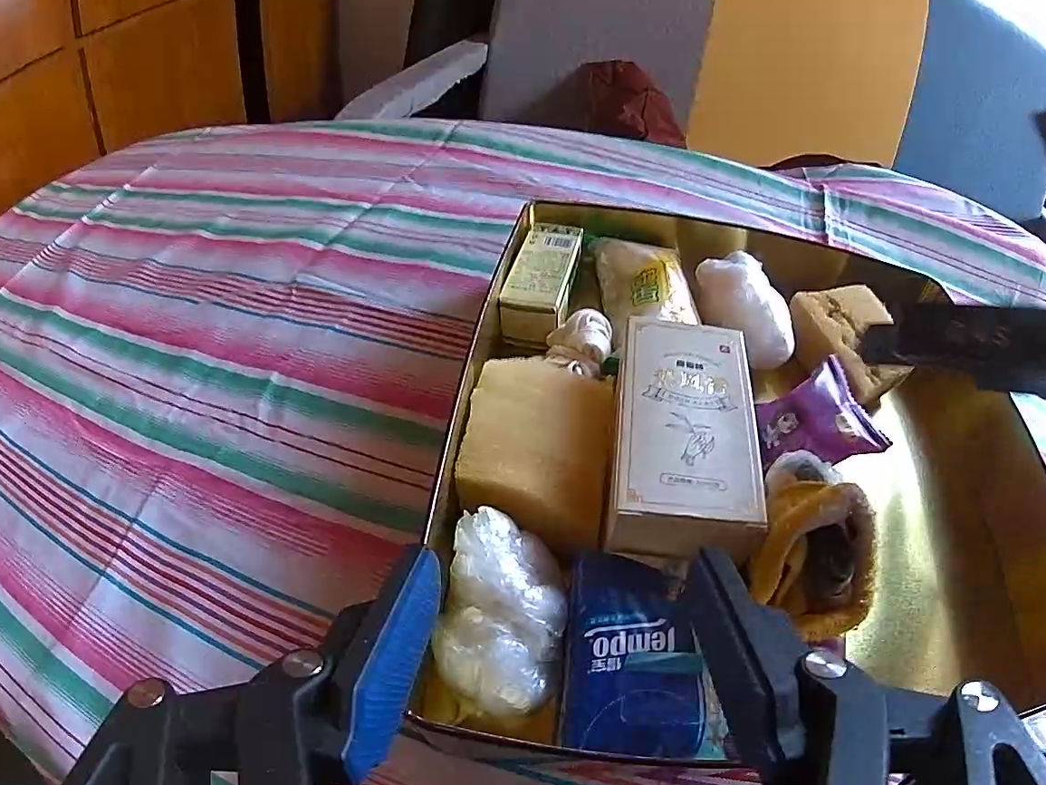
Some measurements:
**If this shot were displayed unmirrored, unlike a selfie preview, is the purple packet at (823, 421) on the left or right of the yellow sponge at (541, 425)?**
Right

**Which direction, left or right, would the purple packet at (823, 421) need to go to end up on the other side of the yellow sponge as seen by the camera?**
Left

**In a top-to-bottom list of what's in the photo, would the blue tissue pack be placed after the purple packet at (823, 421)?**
Yes

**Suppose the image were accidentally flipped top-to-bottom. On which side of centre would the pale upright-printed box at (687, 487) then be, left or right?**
Right

